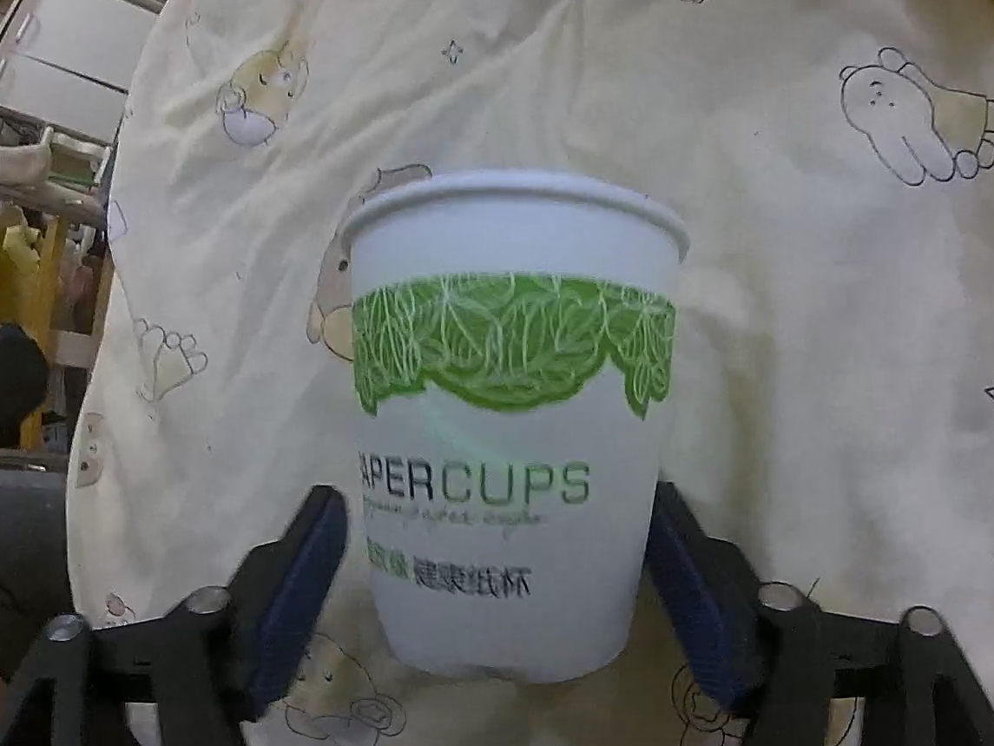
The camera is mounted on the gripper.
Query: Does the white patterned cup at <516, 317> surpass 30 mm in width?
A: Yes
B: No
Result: A: Yes
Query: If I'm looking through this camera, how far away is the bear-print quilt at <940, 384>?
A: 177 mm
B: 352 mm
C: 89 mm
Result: C: 89 mm
